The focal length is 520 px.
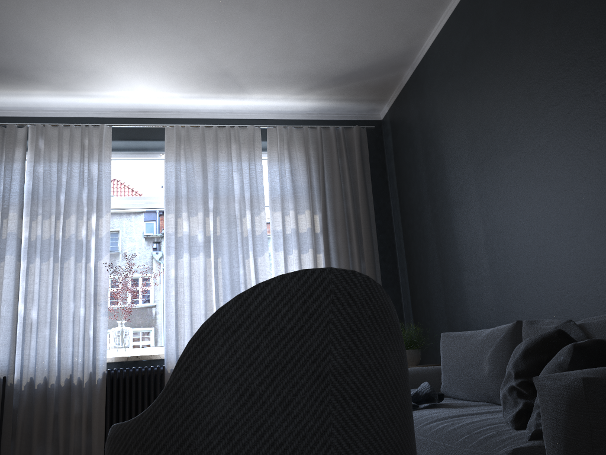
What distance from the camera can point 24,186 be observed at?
4.24 m

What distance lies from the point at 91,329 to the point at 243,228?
1427mm

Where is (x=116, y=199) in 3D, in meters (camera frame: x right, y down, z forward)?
(-1.68, -0.33, 4.73)

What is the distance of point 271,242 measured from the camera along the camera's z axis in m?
4.50

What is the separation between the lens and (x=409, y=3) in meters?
3.57

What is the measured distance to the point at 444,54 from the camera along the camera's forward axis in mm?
3760

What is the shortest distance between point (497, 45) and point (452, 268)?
149cm

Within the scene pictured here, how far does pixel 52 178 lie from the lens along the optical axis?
14.2ft

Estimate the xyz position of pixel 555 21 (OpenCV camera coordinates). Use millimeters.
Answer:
(1230, -1043, 2551)

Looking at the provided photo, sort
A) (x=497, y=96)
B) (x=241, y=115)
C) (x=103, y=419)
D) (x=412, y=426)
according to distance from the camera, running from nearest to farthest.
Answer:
(x=412, y=426) → (x=497, y=96) → (x=103, y=419) → (x=241, y=115)

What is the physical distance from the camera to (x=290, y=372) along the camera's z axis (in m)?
0.85

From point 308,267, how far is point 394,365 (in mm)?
3475

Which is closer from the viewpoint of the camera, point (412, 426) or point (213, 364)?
point (213, 364)

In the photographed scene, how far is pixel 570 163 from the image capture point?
2478mm

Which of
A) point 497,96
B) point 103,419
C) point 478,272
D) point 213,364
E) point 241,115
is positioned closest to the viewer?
point 213,364

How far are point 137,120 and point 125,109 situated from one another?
5.4 inches

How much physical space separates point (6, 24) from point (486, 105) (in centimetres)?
317

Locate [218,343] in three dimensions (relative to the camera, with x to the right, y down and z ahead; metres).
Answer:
(-0.14, 0.18, 0.85)

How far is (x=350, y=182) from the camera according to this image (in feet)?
15.4

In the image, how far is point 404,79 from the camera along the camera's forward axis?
14.8 feet

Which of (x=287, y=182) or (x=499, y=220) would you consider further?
(x=287, y=182)

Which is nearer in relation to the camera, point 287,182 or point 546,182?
point 546,182

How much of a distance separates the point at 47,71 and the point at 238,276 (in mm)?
2174
